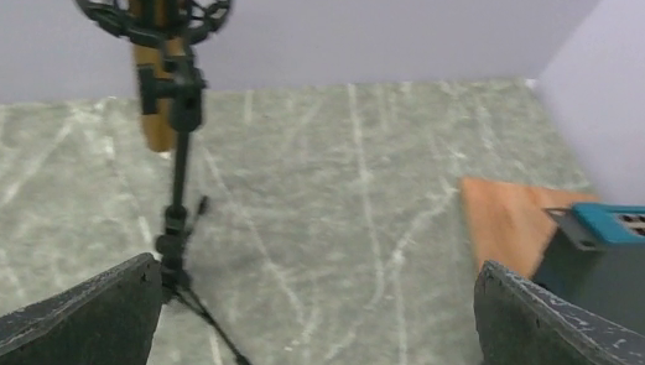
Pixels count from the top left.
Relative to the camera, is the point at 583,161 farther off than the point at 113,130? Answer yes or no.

yes

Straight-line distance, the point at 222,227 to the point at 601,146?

59.9 centimeters

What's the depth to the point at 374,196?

66.9 centimeters

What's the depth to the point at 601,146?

81.7 centimeters

